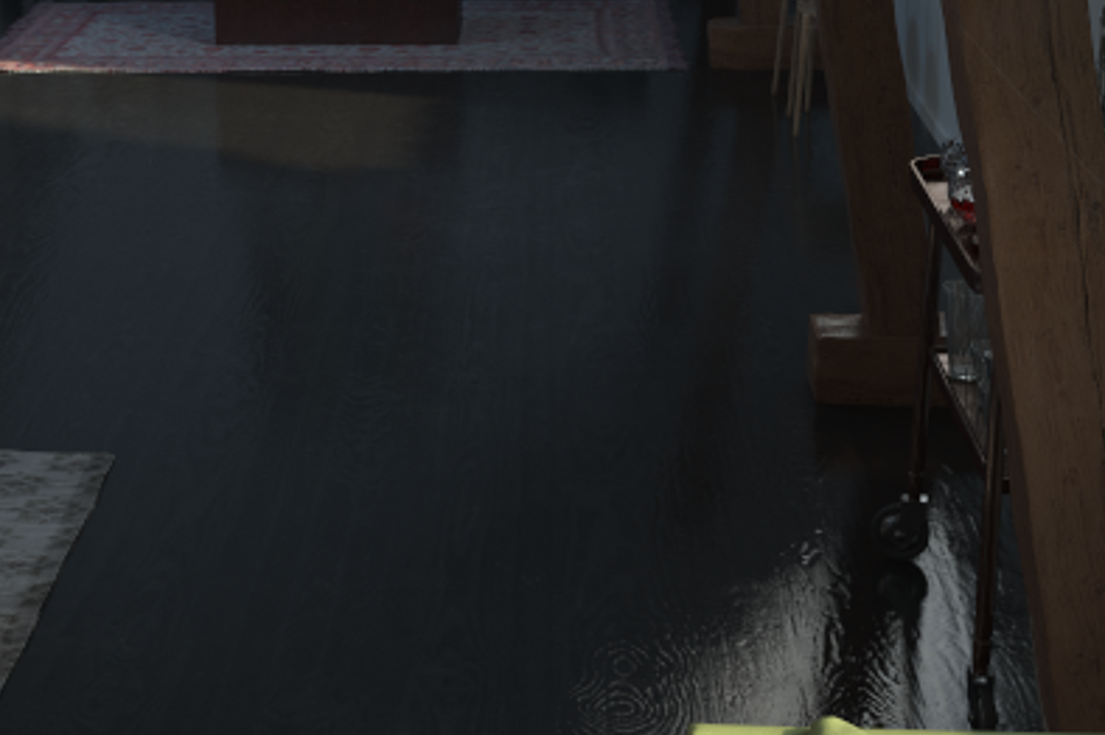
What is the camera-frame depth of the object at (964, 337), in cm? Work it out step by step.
Edge pixels: (956, 280), (969, 383)
True size parallel to the image plane ≈ 17.3 cm
Size in pixels = √((969 - 956)² + (383 - 280)²) = 104 px
Focal length ≈ 2490 px
Depth = focal length × true size / size in pixels = 2490 × 17.3 / 104 = 414.2 cm
